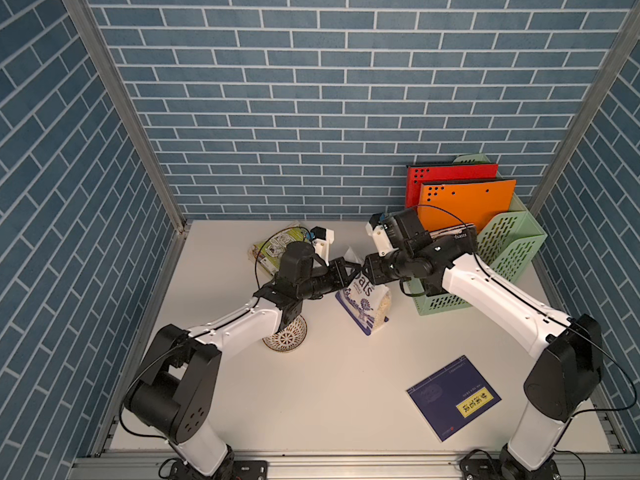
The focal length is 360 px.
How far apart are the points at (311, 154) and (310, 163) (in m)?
0.031
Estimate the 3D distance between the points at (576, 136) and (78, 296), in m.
1.294
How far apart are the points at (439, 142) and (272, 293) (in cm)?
66.7
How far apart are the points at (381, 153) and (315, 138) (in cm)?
19.6
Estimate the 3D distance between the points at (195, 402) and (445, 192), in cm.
70.2
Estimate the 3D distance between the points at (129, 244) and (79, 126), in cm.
31.7
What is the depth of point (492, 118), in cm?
98.3
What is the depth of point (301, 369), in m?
0.910
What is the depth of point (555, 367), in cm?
45.5
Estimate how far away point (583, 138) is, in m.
0.995
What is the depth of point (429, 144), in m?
1.039
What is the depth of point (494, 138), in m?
1.030
